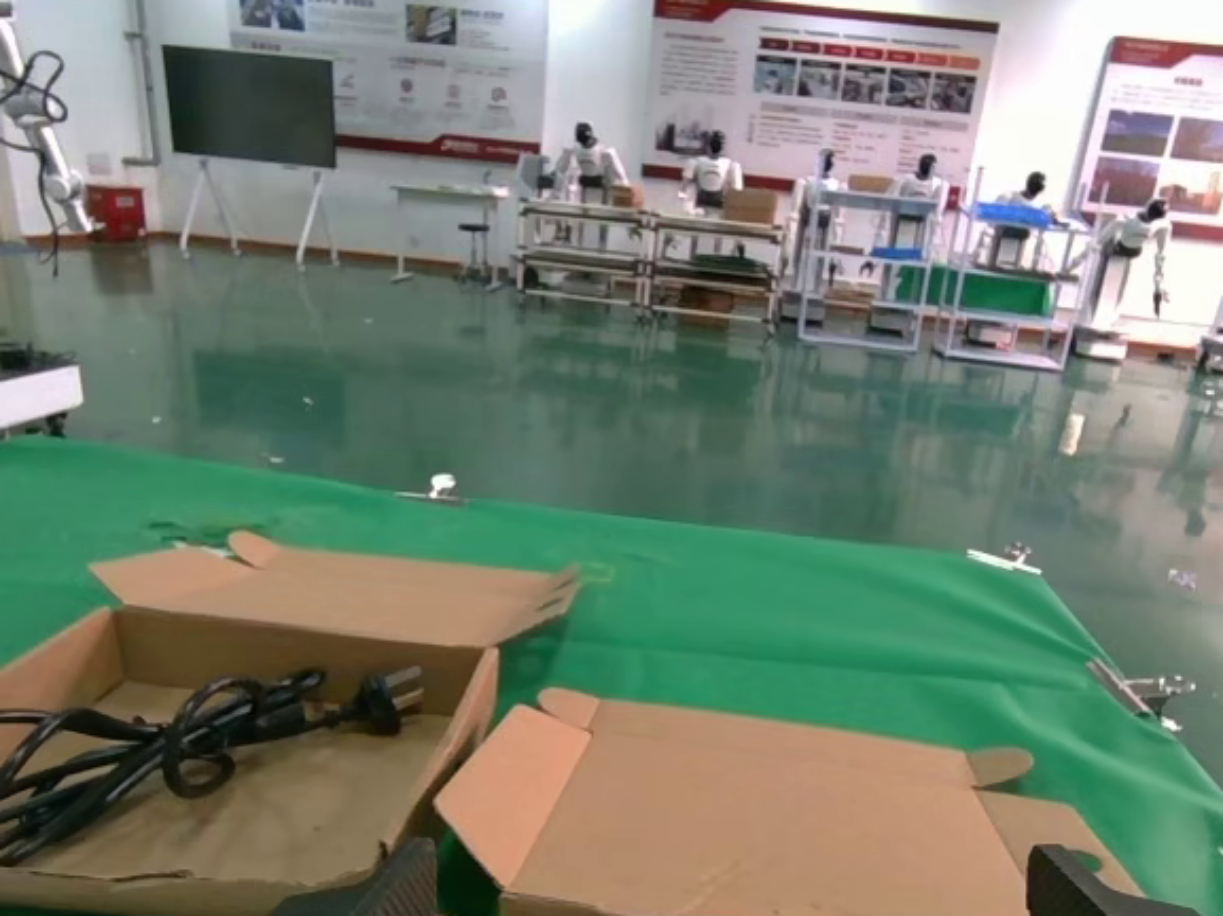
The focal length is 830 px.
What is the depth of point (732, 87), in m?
6.18
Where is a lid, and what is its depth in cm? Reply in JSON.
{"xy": [335, 592], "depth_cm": 62.8}
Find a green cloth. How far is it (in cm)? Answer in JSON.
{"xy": [897, 641], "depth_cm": 67.8}
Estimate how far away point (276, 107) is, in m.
6.01
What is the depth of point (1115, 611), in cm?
272.9
